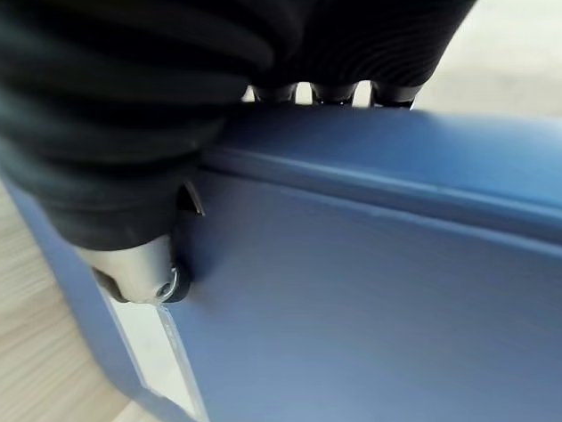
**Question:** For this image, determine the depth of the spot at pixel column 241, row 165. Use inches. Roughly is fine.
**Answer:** I'd say 3 inches.

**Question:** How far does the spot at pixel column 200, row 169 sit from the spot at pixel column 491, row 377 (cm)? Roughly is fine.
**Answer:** Around 9 centimeters, point to point.

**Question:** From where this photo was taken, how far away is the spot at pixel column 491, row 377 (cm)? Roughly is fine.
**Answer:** Approximately 7 centimeters.

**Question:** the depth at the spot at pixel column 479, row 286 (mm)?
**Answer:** 62 millimeters or so.

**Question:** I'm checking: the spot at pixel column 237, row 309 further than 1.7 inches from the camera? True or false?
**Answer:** true

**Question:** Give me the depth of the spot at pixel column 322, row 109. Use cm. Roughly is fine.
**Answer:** Looks like 8 centimeters.

